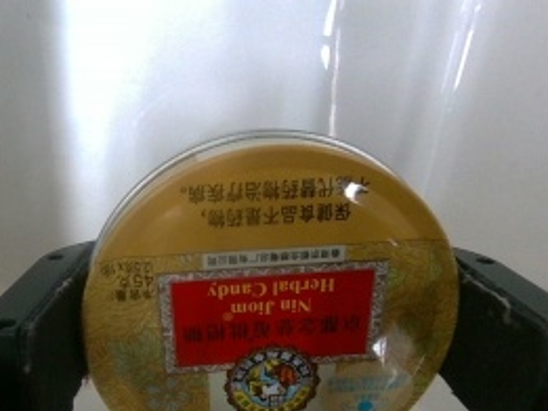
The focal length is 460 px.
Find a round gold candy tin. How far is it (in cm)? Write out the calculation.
Location: (269, 300)
Edge pixels: (85, 303), (456, 303)
Size in pixels = 456 - 85 = 371 px
Real size ≈ 6.6 cm
Depth = focal length * real size / size in pixels = 460 * 6.6 / 371 = 8.2 cm
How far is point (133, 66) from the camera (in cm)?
13.0
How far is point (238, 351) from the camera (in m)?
0.082
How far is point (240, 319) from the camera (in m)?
0.080
